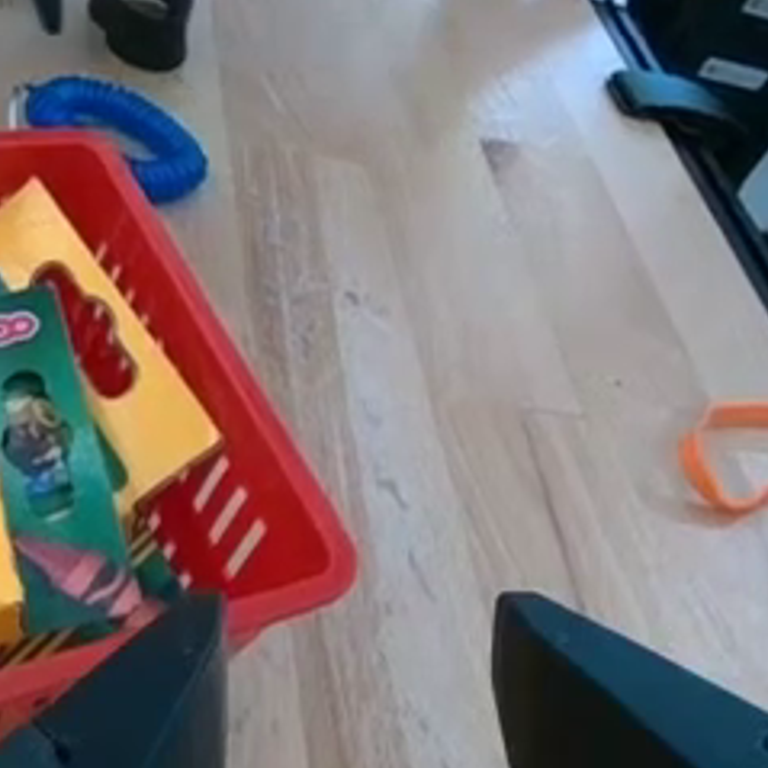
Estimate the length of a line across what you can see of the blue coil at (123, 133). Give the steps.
True size ≈ 5.2 cm
Opposite edges: (45, 84), (200, 182)
Apparent size = √((200 - 45)² + (182 - 84)²) = 183 px
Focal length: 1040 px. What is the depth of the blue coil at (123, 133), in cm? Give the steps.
Distance from the camera = focal length · true size / apparent size = 1040 · 5.2 / 183 = 29.6 cm
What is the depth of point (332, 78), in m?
0.36
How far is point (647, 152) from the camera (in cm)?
39.8
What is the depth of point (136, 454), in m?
0.18
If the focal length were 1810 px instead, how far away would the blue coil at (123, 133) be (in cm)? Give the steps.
Distance from the camera = focal length · true size / apparent size = 1810 · 5.2 / 183 = 51.4 cm
